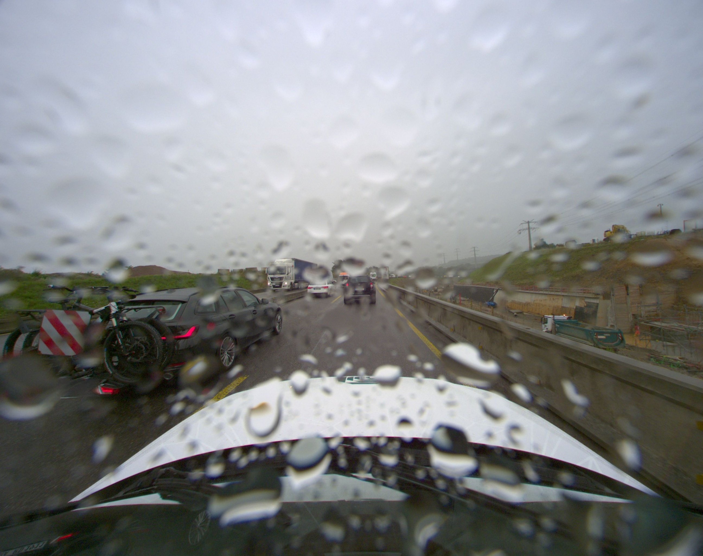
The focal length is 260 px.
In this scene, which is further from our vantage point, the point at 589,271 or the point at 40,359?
the point at 589,271

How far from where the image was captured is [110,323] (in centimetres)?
303

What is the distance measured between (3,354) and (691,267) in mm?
67976

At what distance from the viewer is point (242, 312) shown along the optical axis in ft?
17.4

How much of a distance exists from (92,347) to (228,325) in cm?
181

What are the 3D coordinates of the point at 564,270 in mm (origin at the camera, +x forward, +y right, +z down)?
(62191, 49109, -1313)

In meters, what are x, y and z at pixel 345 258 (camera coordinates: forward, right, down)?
(14.19, -0.59, -0.96)

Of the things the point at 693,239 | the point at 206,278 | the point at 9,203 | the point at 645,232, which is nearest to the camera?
the point at 9,203

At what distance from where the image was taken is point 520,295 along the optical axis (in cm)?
6757

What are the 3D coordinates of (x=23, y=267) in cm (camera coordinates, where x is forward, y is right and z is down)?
(3008, -3806, -100)

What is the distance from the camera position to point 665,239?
1855 inches

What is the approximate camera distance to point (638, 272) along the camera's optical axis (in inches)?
1722

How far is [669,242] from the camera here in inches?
1810

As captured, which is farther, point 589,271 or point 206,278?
point 589,271

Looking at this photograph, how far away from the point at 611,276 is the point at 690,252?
1081 cm

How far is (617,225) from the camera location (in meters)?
63.9

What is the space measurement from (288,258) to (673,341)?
153 ft

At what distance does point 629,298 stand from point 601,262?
1516cm

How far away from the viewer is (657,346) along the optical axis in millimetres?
31115

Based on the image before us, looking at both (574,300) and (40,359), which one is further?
(574,300)

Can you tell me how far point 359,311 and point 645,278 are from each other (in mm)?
54680

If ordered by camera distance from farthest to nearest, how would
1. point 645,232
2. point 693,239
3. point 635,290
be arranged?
1. point 645,232
2. point 693,239
3. point 635,290

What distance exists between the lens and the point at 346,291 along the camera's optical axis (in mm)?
14171
